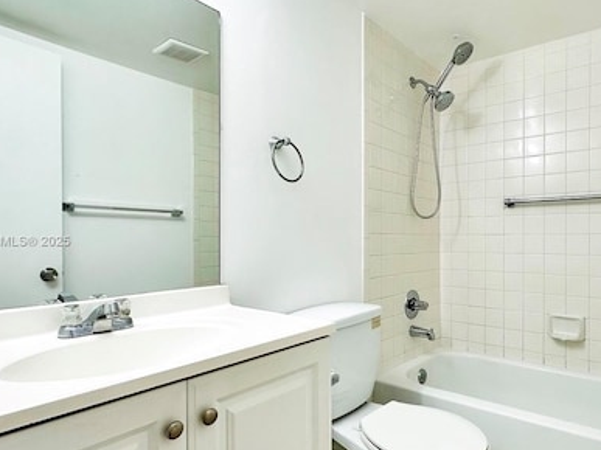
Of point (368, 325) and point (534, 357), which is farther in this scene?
point (534, 357)

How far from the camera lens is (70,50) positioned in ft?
3.78

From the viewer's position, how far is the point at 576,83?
184cm

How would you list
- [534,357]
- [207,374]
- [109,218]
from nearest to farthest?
1. [207,374]
2. [109,218]
3. [534,357]

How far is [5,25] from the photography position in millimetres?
1054

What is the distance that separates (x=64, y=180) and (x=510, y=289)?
2037mm

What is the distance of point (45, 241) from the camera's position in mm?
1073

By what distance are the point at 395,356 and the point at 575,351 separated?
93cm

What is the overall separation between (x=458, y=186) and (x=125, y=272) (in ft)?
6.06

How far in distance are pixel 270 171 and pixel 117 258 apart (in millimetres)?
580

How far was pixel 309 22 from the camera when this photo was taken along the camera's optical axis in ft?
5.49

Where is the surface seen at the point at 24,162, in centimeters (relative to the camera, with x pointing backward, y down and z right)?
(-106, -14, -62)

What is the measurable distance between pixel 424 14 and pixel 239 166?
1197 millimetres

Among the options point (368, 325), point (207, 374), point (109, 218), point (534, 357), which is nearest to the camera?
point (207, 374)

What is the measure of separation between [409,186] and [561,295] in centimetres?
99

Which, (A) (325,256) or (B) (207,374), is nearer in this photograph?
(B) (207,374)

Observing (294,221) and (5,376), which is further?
(294,221)

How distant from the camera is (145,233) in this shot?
1.25 meters

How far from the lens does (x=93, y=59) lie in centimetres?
119

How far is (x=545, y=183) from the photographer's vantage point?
75.8 inches

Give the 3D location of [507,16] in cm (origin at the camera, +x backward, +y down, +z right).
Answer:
(-176, -98, 99)

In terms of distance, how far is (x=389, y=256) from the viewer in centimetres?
198

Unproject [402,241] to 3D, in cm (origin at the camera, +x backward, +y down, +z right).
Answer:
(-208, 9, 58)
